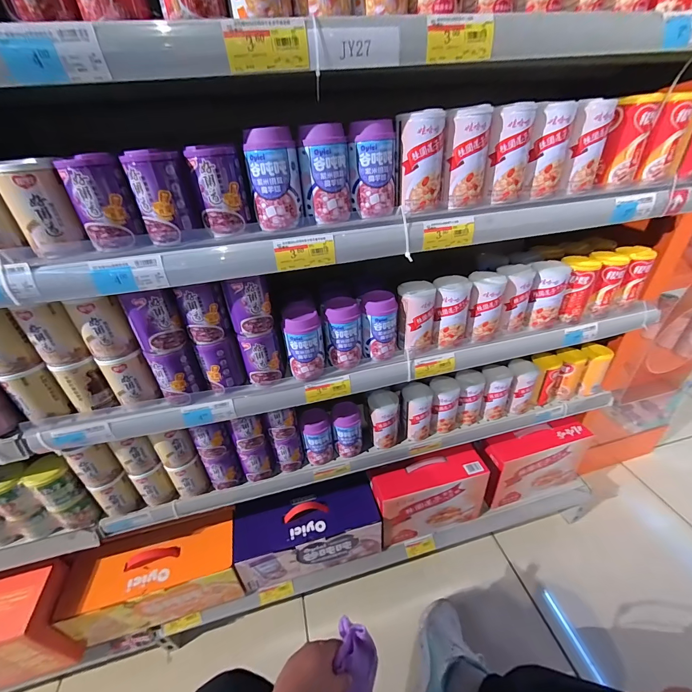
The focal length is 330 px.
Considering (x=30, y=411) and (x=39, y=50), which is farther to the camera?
(x=30, y=411)

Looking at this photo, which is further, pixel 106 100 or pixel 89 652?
pixel 89 652

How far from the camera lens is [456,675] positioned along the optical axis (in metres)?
0.658

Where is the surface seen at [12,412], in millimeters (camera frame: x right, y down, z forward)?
(-508, 101, 502)

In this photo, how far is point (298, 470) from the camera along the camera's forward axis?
2.312ft

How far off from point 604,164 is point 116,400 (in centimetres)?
86.1

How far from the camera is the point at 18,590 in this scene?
64.4 cm

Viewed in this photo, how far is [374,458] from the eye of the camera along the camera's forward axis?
28.47 inches

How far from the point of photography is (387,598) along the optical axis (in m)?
0.958

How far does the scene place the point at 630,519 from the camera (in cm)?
101.9

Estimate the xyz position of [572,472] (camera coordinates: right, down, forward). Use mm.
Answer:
(632, 352, 920)

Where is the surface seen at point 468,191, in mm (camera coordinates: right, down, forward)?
(172, -217, 462)

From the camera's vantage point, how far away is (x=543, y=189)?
48.9cm

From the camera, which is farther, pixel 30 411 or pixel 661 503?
pixel 661 503

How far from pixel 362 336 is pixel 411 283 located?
0.127 m

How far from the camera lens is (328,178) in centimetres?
42.3

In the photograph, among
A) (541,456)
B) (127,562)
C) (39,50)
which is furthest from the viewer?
(541,456)

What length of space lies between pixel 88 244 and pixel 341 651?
65.5 cm

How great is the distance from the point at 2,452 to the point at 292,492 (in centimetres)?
54.7

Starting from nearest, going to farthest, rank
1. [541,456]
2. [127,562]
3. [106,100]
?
1. [106,100]
2. [127,562]
3. [541,456]

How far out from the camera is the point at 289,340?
1.720ft

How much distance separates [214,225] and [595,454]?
1416mm

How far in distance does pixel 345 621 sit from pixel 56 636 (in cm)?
59.9
